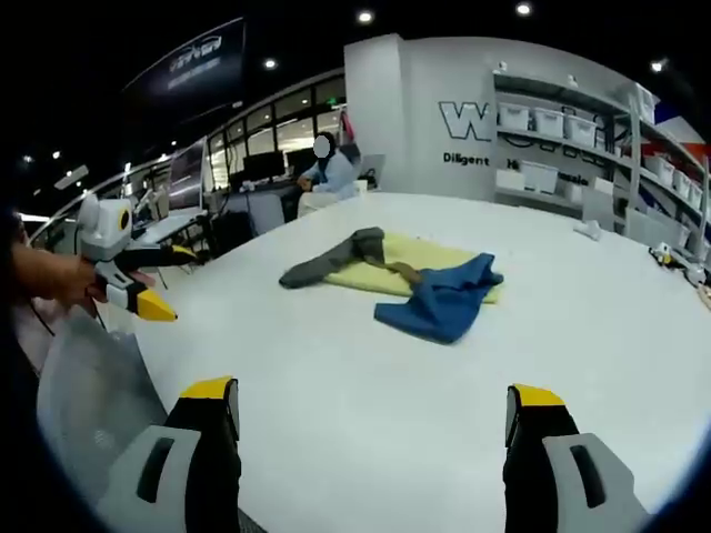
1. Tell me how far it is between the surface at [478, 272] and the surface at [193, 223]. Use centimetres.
~73.3 centimetres.
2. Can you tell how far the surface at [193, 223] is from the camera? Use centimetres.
~54.1 centimetres.
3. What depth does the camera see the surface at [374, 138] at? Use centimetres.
~233.9 centimetres.
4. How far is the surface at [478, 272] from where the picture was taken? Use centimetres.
~34.1 centimetres.
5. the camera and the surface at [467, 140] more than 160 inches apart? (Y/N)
N.
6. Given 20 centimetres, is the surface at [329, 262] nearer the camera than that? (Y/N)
N.
